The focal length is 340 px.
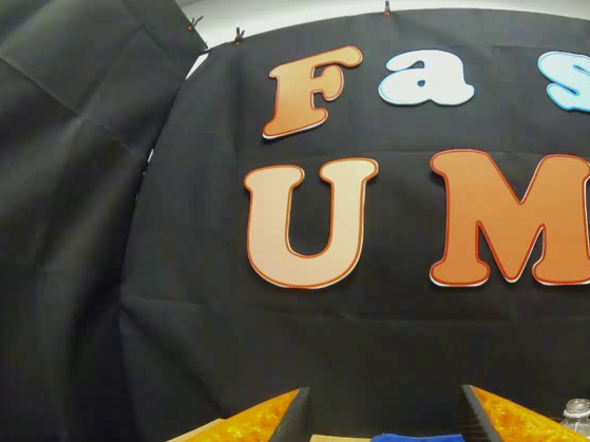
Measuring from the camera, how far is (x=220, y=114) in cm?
93.0

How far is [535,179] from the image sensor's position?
22.50 inches

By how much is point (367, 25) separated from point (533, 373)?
115.5 centimetres

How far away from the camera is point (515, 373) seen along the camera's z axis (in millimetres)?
495

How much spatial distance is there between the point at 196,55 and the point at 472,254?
1150 mm

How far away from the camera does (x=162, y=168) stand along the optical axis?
0.88 metres

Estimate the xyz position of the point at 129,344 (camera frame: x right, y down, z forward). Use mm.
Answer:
(-447, 332, 742)

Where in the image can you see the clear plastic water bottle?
(578, 415)

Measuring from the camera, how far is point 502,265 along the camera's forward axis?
557mm

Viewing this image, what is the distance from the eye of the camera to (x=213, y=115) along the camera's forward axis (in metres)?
0.93

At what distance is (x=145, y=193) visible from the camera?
850 millimetres

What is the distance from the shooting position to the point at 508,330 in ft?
1.72

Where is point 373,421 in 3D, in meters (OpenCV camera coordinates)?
(0.141, 0.489, 0.594)

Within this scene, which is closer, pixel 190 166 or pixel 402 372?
pixel 402 372

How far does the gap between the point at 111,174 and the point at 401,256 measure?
72.0 centimetres

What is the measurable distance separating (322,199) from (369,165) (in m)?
0.14

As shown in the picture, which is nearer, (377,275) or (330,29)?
(377,275)
